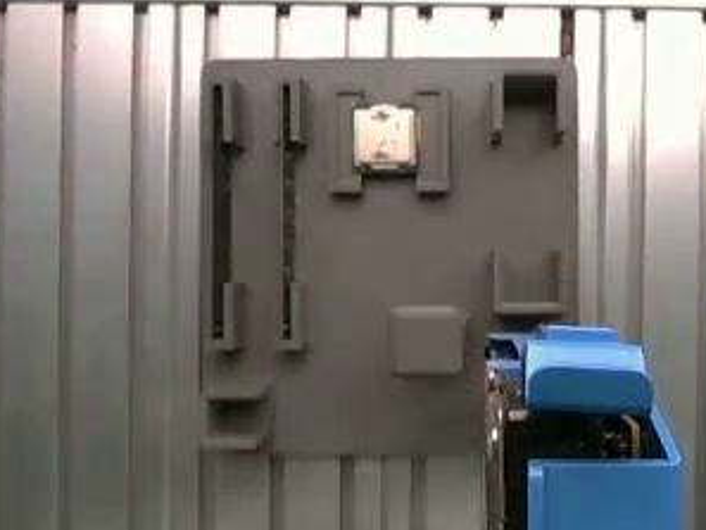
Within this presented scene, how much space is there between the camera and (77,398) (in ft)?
1.824

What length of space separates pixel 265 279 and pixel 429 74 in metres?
0.143

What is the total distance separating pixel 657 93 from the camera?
511mm

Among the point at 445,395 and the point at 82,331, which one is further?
the point at 82,331

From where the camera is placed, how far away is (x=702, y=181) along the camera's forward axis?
0.508 metres

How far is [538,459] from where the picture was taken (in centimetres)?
11.8

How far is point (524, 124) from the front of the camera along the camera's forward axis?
0.513 meters

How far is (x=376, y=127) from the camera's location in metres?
0.512

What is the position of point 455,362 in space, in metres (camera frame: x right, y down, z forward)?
(0.042, 0.040, 0.379)

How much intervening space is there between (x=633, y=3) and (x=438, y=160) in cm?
14.2

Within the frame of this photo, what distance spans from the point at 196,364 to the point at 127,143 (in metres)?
0.130

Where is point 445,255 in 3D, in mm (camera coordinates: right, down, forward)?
(52, -5, 517)

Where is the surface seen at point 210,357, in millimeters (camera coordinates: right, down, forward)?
(-76, 51, 533)

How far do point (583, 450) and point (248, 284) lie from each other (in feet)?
1.382

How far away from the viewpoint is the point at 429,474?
523 mm

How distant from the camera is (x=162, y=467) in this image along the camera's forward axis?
1.798 ft

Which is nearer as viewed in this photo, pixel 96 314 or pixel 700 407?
pixel 700 407

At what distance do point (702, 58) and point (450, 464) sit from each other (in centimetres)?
26.9

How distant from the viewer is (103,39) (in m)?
0.558

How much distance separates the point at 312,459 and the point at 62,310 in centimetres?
16.3

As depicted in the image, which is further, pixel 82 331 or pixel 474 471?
pixel 82 331
